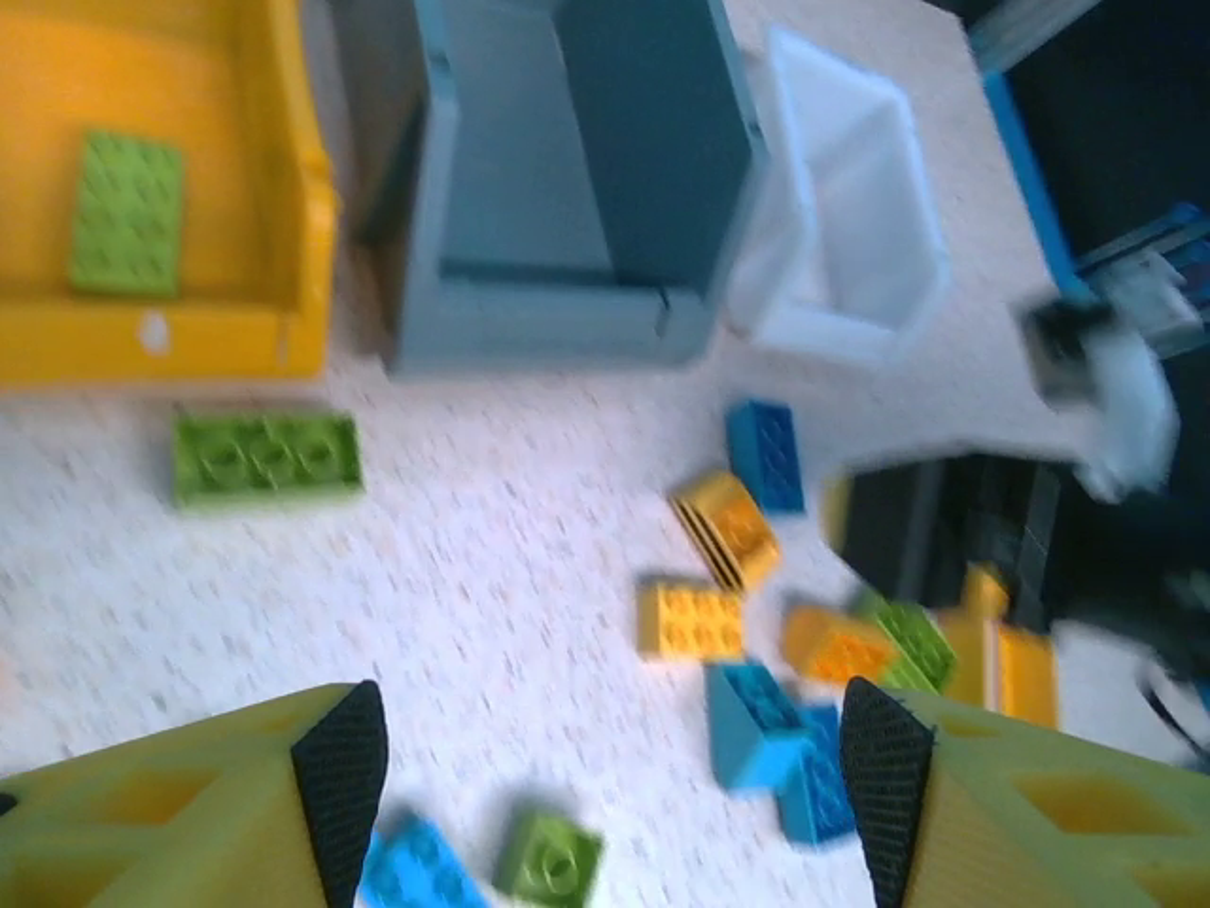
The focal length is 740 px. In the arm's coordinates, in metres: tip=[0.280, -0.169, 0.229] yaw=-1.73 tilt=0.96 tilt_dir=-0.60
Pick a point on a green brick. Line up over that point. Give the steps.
Green brick: at (265, 456)
Where the gripper would land: (314, 726)
Error right in the image ≈ -0.033 m
Error up in the image ≈ 0.093 m
Image right, in the arm's axes = (cos(yaw), sin(yaw)) = (cos(-1.73), sin(-1.73)) = (-0.159, -0.987)
Image up, in the arm's axes = (-sin(yaw), cos(yaw)) = (0.987, -0.159)
Move = error right · image right + error up · image up = -0.033 · (-0.159, -0.987) + 0.093 · (0.987, -0.159) = (0.097, 0.018) m
Target = tip + move = (0.280, -0.169) + (0.097, 0.018) = (0.377, -0.151) m
Distance to move = √(0.097² + 0.018²) = 0.099 m
Lined up before moving (within 0.02 m)? 0.099 ≥ 0.02, so no
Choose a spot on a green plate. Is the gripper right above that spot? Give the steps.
Green plate: at (129, 212)
Where the gripper would land: (314, 726)
Error right in the image ≈ -0.093 m
Error up in the image ≈ 0.175 m
Image right, in the arm's axes = (cos(yaw), sin(yaw)) = (cos(-1.73), sin(-1.73)) = (-0.159, -0.987)
Image up, in the arm's axes = (-sin(yaw), cos(yaw)) = (0.987, -0.159)
Move = error right · image right + error up · image up = -0.093 · (-0.159, -0.987) + 0.175 · (0.987, -0.159) = (0.188, 0.064) m
Target = tip + move = (0.280, -0.169) + (0.188, 0.064) = (0.468, -0.105) m
Distance to move = √(0.188² + 0.064²) = 0.199 m
Lined up (within 0.02 m)? 0.199 ≥ 0.02, so no
